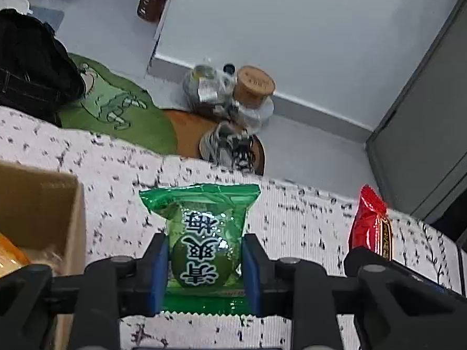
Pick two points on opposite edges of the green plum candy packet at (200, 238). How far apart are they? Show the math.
Physical span ≈ 5.1 cm
Edge pixels: (200, 184), (200, 313)
Apparent span = 313 − 184 = 129 px
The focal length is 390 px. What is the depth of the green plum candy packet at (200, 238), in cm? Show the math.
Depth = focal length × physical span ÷ apparent span = 390 × 5.1 ÷ 129 = 15.4 cm
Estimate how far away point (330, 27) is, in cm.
125.6
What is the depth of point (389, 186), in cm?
131.5
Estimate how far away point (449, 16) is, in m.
1.154
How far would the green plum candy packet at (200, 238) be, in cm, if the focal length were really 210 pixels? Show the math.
Depth = focal length × physical span ÷ apparent span = 210 × 5.1 ÷ 129 = 8.3 cm
